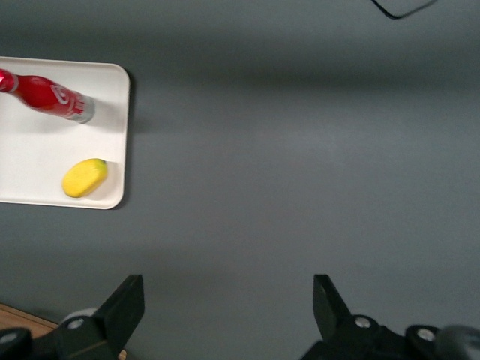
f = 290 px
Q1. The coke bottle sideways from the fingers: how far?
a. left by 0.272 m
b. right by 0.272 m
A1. a

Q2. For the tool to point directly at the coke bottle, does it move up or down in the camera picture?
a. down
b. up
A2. b

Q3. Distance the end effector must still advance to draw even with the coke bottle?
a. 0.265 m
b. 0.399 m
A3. a

